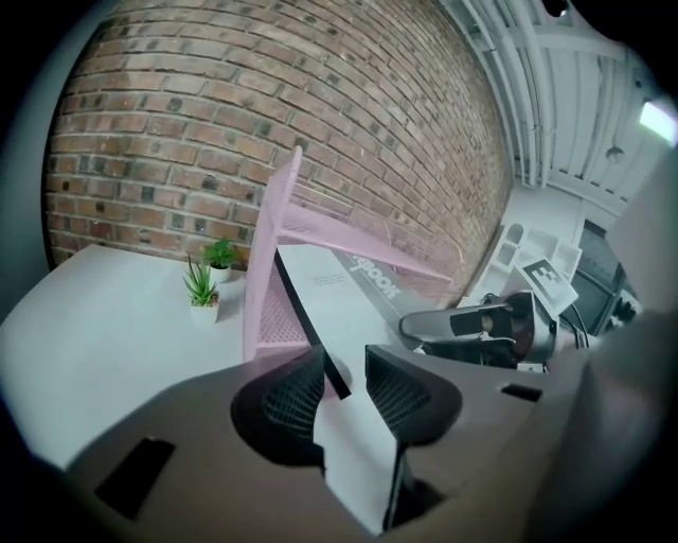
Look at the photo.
The point at (251, 347) closer than 80 mm to the lens? Answer: No.
Could you estimate how far the point at (251, 335) is from the camera, in millimetres? Answer: 99 mm.
Please tell me the depth of the point at (306, 124) as seen from the camera. Answer in millimetres. Answer: 344 mm.
The point at (488, 258) and the point at (308, 169): distance, in millimetres? Answer: 2334 mm.
what is distance of the point at (308, 169) to the camera
Answer in millimetres. Answer: 411 mm.
Can you measure the point at (306, 124) to the point at (251, 335), in millimetres? Answer: 505 mm.
What's the distance to the point at (413, 221) from the camera position, in millimetres? Answer: 722 mm.
